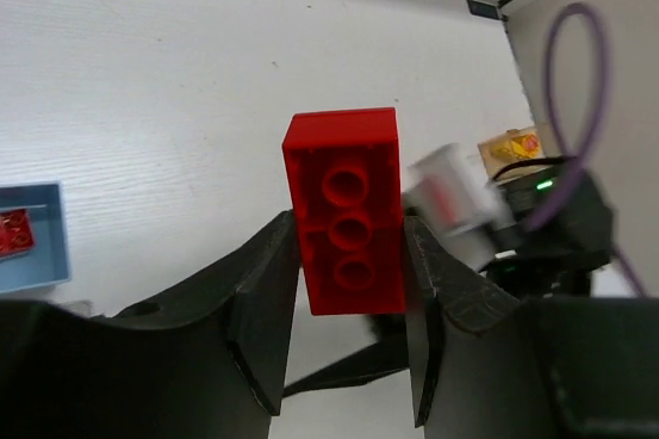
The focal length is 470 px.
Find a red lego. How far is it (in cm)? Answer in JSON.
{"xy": [341, 153], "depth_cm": 12.8}
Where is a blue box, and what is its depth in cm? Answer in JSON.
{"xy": [41, 266], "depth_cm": 37.7}
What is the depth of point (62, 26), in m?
0.44
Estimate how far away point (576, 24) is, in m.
0.97
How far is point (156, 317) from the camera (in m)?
0.07
